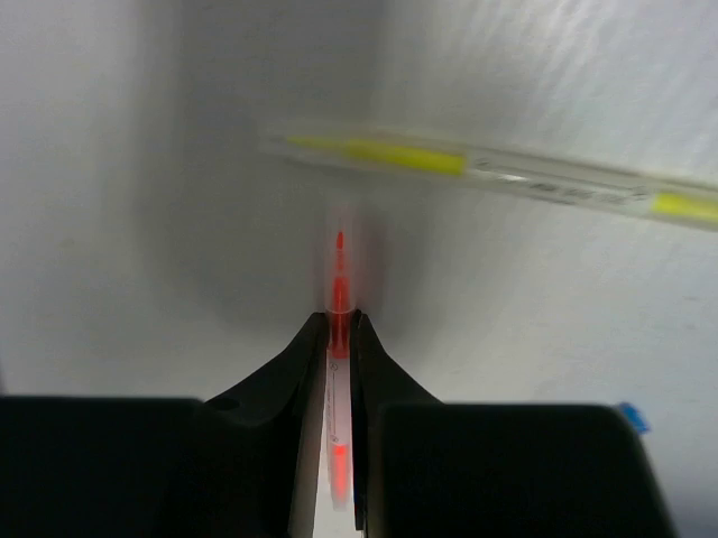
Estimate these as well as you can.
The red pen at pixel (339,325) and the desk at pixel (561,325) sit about 7.3 centimeters from each other.
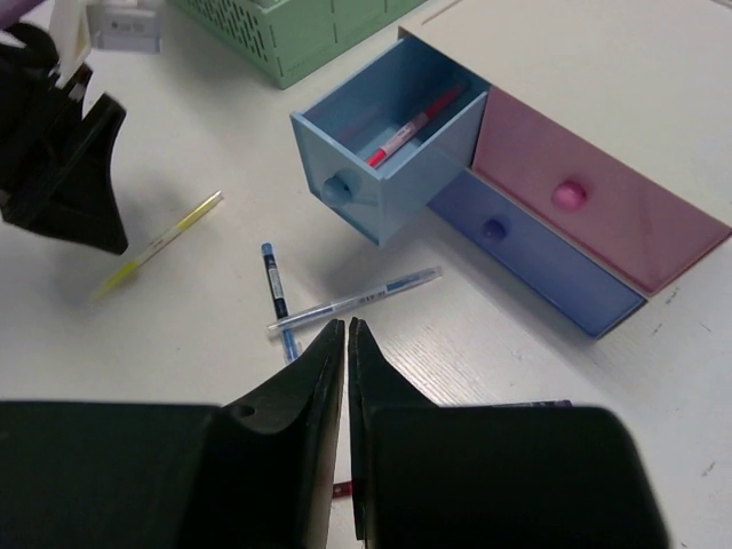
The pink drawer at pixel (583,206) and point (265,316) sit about 25.1 centimeters from each other.
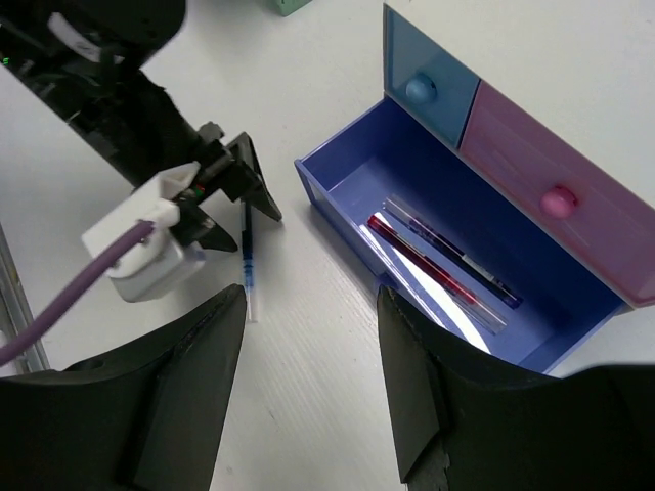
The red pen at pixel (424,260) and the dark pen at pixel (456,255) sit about 2.8 centimeters from each other.
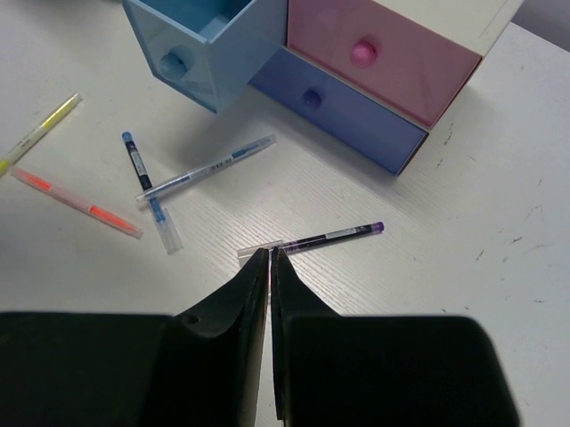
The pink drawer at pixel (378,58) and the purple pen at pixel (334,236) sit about 15.4 centimeters from each other.
